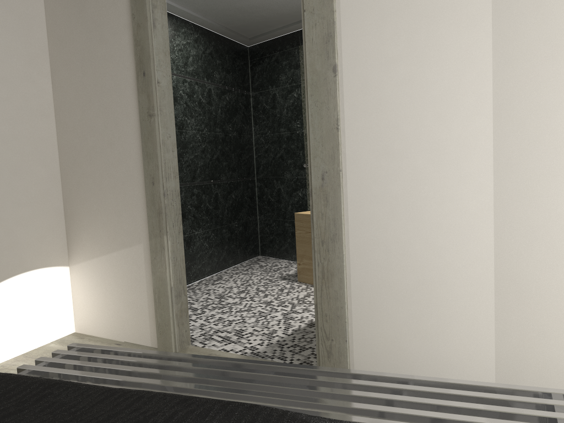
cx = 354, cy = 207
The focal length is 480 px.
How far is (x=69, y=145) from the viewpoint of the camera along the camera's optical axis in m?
3.54

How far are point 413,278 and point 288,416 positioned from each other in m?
1.65

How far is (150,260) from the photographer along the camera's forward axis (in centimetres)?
328

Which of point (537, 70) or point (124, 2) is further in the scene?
point (124, 2)

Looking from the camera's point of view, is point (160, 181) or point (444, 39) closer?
point (444, 39)

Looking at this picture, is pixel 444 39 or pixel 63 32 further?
pixel 63 32

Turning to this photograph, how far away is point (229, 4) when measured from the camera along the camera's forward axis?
4.75 meters

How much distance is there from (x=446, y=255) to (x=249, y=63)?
4.87 metres

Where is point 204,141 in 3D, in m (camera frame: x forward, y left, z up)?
(5.39, 1.68, 0.74)

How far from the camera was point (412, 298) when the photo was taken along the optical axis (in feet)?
8.20

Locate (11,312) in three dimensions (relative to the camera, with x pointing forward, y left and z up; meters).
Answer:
(3.26, 2.32, -0.71)

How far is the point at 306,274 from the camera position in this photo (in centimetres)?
498

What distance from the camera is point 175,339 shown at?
128 inches

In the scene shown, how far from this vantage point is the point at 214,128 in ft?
18.3

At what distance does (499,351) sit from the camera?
2.39 m

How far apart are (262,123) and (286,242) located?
159 centimetres

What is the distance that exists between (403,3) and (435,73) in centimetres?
38

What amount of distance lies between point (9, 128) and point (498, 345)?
3390 mm

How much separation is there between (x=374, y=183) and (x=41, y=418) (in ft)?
5.95

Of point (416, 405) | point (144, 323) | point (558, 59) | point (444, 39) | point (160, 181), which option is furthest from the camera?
point (144, 323)

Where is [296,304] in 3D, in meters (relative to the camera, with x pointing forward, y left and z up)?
(4.27, 0.52, -0.85)

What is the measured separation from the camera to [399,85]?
2.41 m

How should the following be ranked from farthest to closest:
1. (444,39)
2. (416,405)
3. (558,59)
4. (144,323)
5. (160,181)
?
(144,323) → (160,181) → (444,39) → (558,59) → (416,405)
